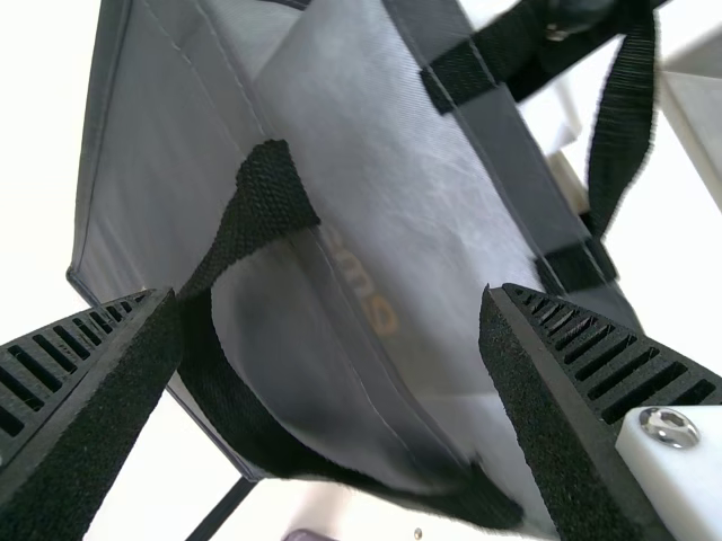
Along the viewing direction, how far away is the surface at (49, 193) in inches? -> 17.5 inches
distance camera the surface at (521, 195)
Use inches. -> 9.0 inches
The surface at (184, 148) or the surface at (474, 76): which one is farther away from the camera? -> the surface at (474, 76)
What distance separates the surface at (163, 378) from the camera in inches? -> 4.1 inches
